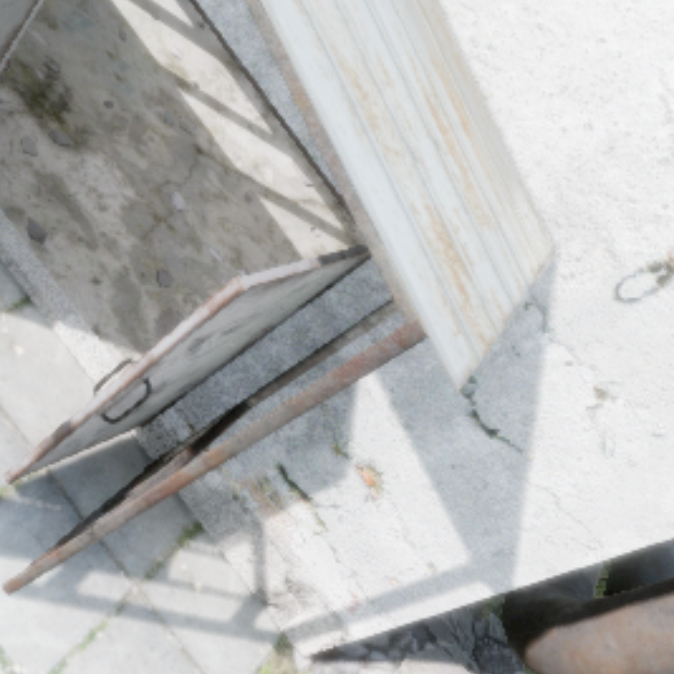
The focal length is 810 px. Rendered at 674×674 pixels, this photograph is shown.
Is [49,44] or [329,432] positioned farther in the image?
[49,44]

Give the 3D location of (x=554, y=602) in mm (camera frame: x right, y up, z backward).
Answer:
(1452, -1857, -5808)

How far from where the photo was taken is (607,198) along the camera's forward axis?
3.88 m

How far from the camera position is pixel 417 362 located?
4.49 m

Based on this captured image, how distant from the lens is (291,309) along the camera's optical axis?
4562mm

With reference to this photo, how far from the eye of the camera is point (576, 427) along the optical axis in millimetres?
4289

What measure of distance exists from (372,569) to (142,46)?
559 centimetres

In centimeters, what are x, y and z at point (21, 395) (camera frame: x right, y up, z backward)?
(-206, -38, -497)

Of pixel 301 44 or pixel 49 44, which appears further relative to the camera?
pixel 49 44

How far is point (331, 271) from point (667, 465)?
73.0 inches

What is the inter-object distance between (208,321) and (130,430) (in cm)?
211

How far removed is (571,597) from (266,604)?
2.21 metres

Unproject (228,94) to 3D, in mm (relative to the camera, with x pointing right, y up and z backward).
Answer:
(-1207, 2519, -8745)

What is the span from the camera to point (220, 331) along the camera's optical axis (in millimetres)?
3960

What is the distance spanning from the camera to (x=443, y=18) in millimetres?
3777

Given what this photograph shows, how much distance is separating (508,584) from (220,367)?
211cm

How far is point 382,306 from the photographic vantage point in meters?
4.32

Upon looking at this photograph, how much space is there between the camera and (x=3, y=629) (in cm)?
408

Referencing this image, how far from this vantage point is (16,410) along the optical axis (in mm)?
4877

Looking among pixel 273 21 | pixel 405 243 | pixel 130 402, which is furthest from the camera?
pixel 130 402

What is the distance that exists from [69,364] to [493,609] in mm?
4664

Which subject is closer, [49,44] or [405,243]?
[405,243]

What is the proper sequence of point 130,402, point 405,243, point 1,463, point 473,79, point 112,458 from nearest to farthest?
point 405,243 → point 473,79 → point 130,402 → point 1,463 → point 112,458
